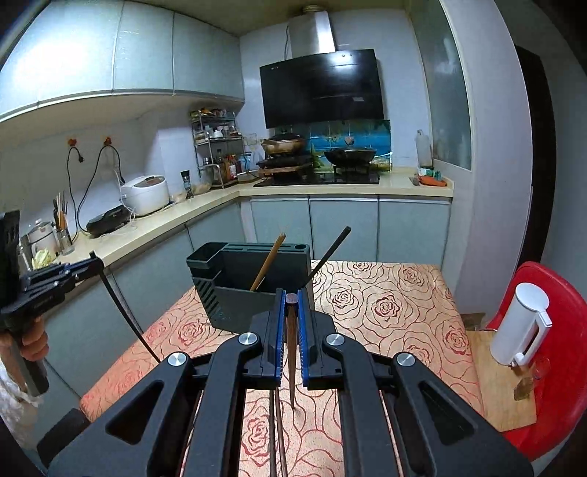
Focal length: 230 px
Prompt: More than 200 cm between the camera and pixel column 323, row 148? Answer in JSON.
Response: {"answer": false}

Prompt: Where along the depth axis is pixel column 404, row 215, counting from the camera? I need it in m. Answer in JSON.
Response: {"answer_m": 1.02}

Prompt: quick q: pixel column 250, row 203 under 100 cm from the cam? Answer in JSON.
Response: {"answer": false}

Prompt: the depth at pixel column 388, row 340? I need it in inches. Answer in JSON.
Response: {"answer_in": 14}

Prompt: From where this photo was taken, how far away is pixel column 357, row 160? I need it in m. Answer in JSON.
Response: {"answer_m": 1.19}

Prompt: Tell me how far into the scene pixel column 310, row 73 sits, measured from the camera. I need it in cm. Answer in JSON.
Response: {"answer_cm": 123}

